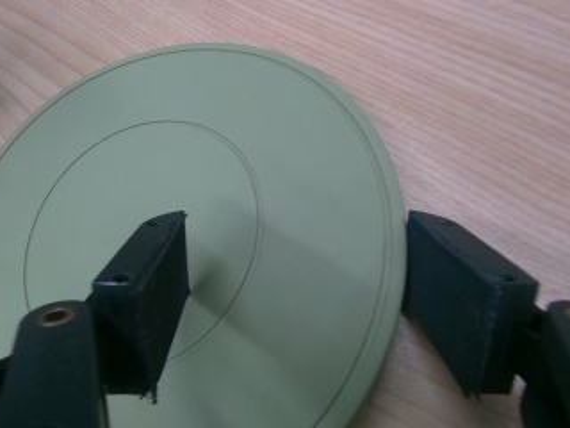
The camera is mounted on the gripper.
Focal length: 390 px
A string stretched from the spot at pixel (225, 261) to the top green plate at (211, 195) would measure 2.0 centimeters.
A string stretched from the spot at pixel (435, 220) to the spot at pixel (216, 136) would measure 6.5 centimeters.
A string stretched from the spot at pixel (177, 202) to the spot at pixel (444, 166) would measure 8.1 centimeters.
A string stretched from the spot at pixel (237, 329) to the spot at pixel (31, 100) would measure 16.4 centimeters.
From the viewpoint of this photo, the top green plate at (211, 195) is 10.5 centimeters away.
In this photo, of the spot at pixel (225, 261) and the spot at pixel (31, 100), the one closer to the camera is the spot at pixel (225, 261).
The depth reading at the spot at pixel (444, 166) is 12.0 centimeters.
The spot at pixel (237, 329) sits 8.9 centimeters from the camera.
